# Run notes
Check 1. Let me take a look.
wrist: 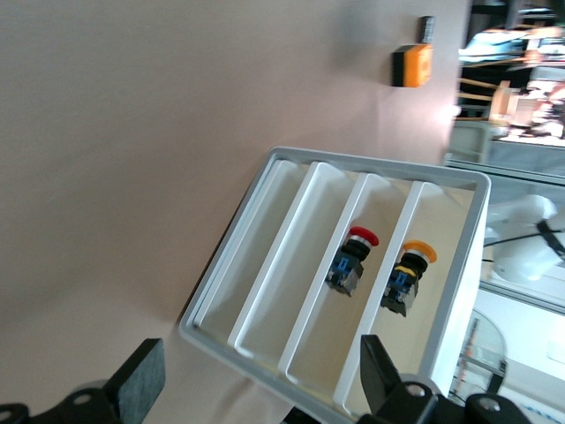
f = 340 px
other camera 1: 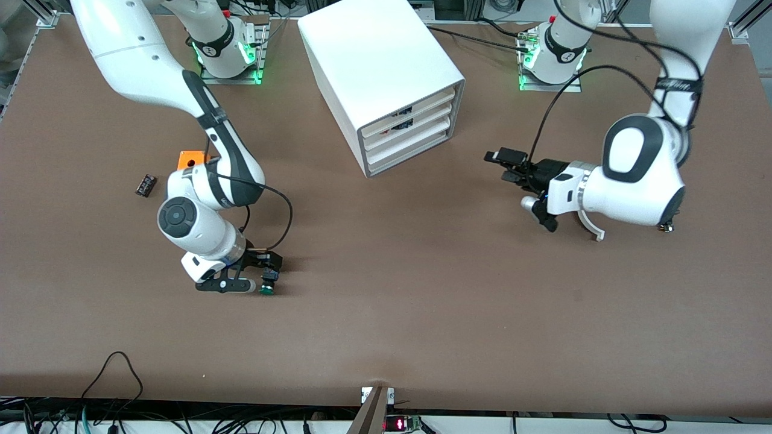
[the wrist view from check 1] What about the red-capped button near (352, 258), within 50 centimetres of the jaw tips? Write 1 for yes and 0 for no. 1
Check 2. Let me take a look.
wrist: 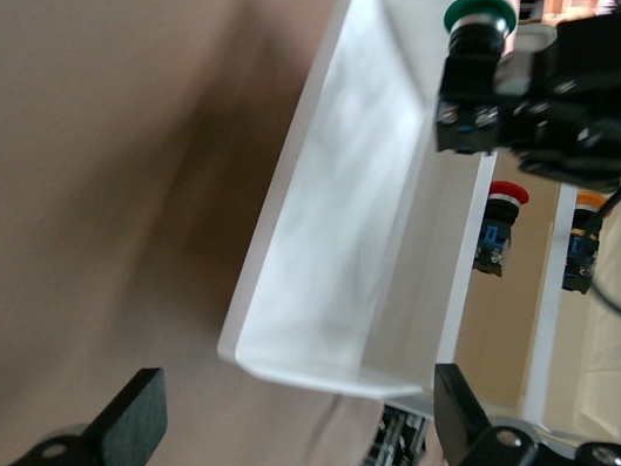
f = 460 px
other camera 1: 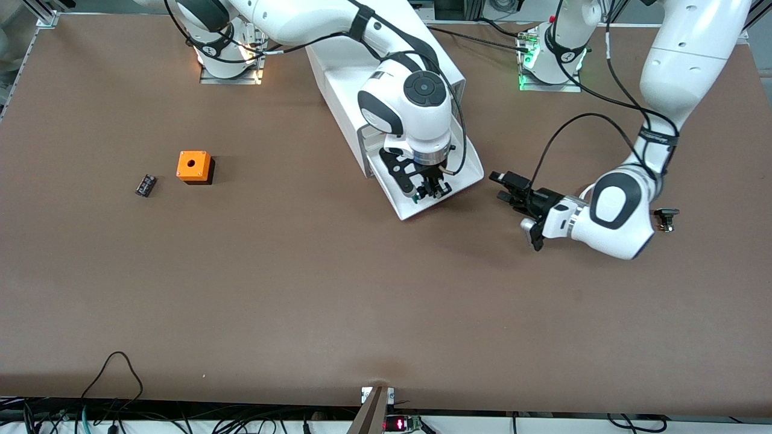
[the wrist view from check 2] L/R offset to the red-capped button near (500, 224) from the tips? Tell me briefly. Just about 15.2 centimetres right.
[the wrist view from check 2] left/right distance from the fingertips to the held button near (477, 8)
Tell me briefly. Estimate: 8.9 centimetres right.
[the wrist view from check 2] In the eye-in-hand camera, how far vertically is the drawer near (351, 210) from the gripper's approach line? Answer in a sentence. Move 4.1 centimetres up.
